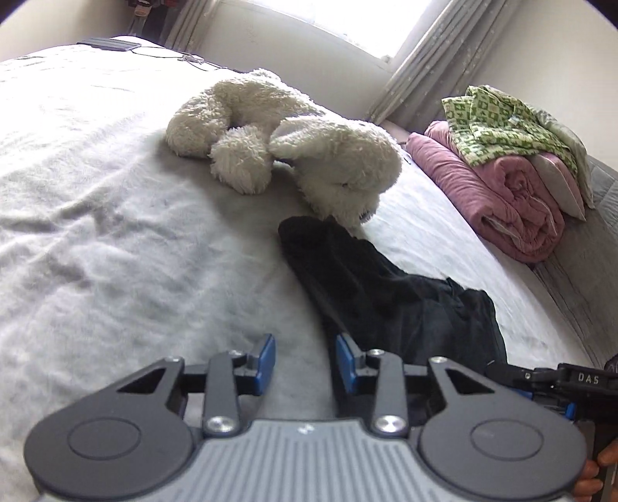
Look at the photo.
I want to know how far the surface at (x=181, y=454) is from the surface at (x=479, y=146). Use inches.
40.1 inches

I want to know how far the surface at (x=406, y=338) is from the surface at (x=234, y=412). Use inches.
7.3 inches

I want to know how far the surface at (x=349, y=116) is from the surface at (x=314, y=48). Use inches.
24.5 inches

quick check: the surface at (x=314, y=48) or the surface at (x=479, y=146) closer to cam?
the surface at (x=479, y=146)

